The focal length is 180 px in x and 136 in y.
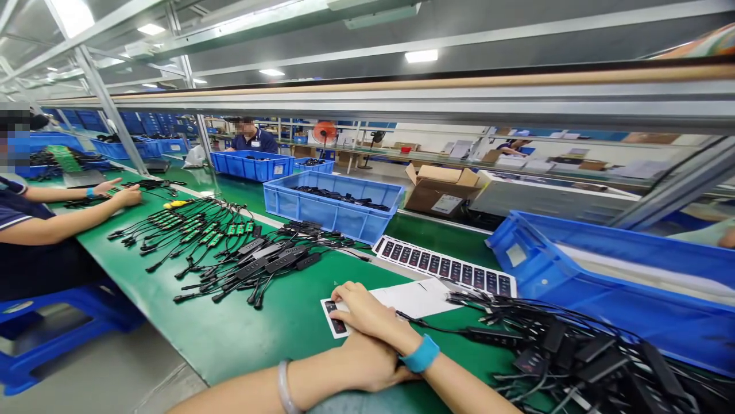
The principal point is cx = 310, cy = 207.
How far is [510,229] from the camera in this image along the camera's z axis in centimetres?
57.6

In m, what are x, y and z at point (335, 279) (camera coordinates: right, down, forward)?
(0.060, 0.232, 0.444)

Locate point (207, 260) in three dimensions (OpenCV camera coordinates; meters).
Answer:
(-0.274, 0.185, 0.482)

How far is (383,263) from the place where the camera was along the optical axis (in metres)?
0.501

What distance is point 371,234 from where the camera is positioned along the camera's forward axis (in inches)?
22.84

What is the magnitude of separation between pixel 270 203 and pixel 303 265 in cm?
37.3

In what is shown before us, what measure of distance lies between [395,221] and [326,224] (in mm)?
440

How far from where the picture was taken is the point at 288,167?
1320mm

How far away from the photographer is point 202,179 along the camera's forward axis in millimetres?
1658

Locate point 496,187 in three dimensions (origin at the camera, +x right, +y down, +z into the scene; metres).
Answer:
(0.720, -0.104, 0.703)

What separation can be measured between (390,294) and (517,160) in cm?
512.2

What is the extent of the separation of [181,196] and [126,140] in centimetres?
59.5

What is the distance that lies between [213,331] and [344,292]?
250 millimetres

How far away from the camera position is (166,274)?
1.431 ft

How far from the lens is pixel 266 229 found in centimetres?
63.5

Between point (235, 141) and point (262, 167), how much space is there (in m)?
1.154

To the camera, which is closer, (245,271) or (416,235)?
(245,271)

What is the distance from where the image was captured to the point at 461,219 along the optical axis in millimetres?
847

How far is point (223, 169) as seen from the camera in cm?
130.3
